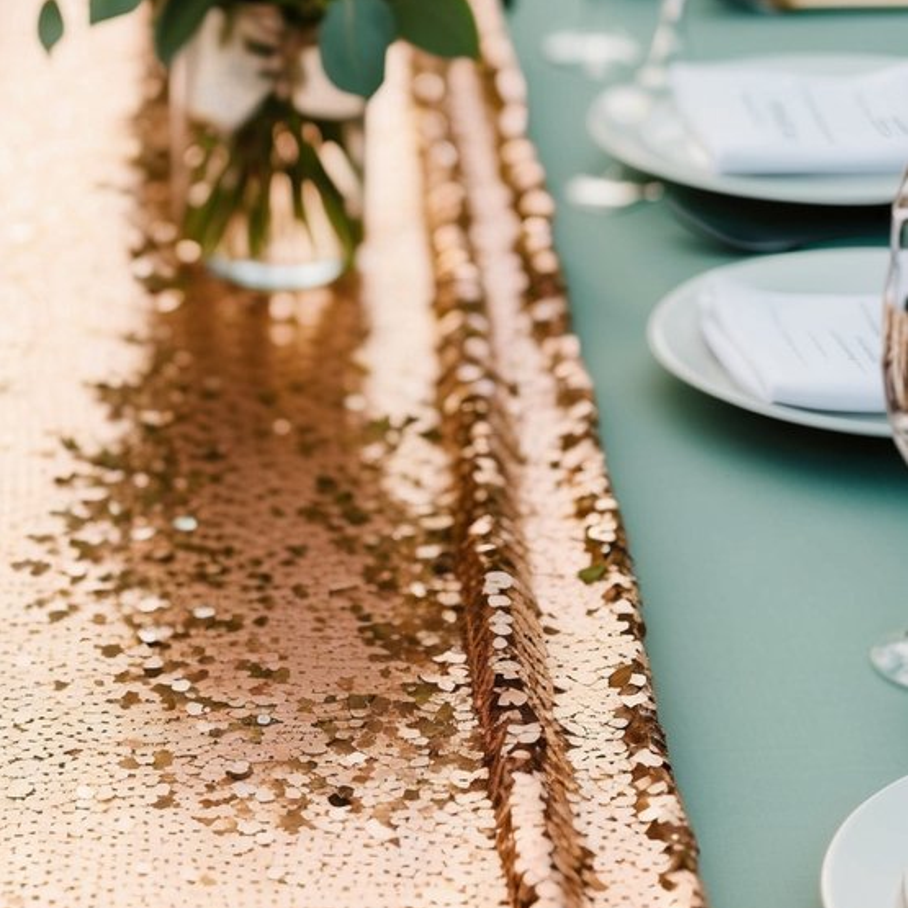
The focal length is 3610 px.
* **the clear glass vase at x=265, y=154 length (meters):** 0.14
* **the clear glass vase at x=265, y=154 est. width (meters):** 0.09
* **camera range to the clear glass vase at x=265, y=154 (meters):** 1.70
